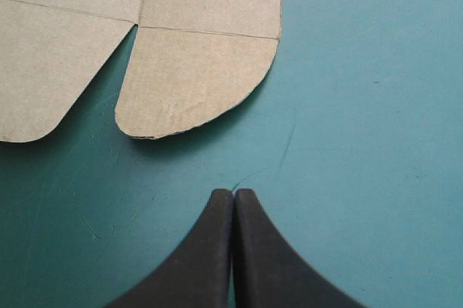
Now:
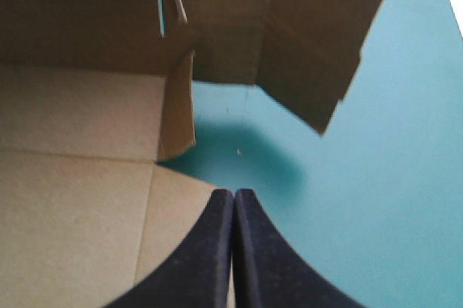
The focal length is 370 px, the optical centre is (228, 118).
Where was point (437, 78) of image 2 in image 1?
out of view
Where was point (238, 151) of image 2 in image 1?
out of view
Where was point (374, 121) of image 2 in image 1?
out of view
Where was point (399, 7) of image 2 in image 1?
out of view
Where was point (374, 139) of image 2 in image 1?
out of view
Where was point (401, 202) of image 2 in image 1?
out of view
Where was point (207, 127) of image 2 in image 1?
out of view
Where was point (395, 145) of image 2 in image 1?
out of view
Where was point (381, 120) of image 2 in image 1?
out of view
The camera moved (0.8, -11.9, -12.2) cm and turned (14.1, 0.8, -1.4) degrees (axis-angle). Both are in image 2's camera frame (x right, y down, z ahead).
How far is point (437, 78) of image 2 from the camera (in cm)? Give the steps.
Match in image 1: out of view, so can't triangulate
Estimated depth ~ 51.5 cm
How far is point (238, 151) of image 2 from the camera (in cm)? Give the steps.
Match in image 1: out of view, so can't triangulate
Estimated depth ~ 43.8 cm
